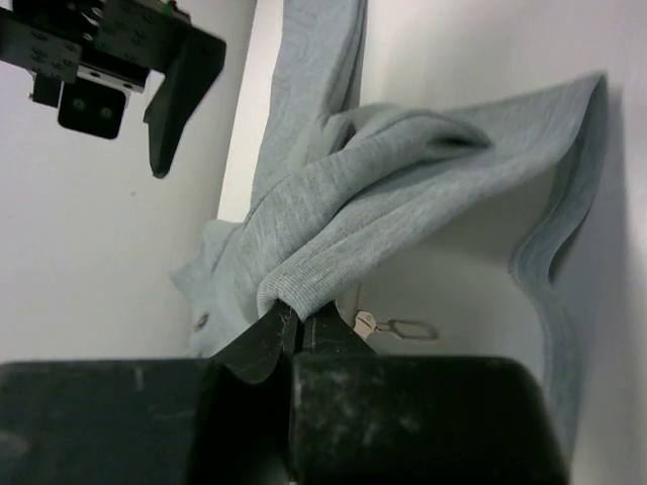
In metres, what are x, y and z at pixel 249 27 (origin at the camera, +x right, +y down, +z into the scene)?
(-0.156, -0.431, 0.787)

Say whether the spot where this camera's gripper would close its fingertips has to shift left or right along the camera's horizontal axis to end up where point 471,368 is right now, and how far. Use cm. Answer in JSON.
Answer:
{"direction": "right", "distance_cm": 1.9}

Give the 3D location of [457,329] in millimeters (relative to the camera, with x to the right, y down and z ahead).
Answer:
(94, 63, 285)

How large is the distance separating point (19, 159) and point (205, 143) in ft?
0.972

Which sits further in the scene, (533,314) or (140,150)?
(140,150)

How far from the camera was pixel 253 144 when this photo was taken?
63.9 cm

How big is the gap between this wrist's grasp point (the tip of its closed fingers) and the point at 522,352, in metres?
0.167

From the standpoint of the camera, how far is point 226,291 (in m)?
0.545

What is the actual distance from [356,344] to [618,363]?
0.196m

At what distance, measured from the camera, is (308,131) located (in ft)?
1.504

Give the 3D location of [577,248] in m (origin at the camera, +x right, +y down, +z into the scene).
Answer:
(0.149, 0.003, 0.234)

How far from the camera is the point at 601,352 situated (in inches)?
8.47

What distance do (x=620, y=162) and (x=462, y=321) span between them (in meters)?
0.138

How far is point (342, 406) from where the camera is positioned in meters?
0.032

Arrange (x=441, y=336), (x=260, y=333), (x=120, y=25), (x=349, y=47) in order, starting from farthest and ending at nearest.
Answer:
(x=349, y=47)
(x=441, y=336)
(x=120, y=25)
(x=260, y=333)

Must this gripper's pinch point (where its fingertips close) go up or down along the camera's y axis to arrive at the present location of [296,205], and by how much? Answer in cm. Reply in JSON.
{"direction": "up", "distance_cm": 3.3}

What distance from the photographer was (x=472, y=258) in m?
0.279

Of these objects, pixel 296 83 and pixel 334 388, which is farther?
pixel 296 83

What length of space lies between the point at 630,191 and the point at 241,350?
23.5 centimetres

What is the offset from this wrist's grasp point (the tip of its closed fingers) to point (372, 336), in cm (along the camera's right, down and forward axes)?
(4.7, 6.5, 20.3)

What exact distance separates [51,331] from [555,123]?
0.742 metres

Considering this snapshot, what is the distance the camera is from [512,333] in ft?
0.824

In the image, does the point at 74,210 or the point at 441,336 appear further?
the point at 74,210

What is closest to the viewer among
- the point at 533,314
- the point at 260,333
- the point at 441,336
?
the point at 260,333

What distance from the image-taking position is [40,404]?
32 millimetres

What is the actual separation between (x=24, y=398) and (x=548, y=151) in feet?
0.764

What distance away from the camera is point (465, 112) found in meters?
0.293
